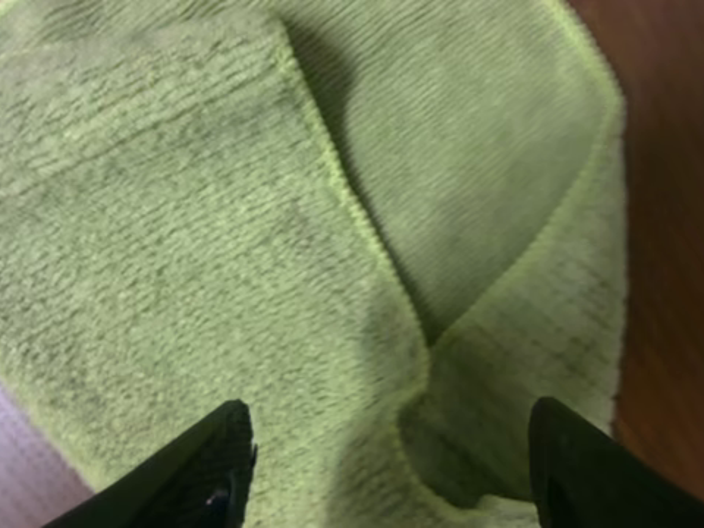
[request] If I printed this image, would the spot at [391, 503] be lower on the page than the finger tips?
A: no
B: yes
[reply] B: yes
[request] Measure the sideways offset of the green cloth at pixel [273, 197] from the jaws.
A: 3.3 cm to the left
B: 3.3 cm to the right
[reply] A: 3.3 cm to the left
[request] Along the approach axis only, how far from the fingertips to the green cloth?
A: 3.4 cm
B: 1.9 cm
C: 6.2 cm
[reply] C: 6.2 cm
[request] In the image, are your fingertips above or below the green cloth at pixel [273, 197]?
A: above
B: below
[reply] B: below
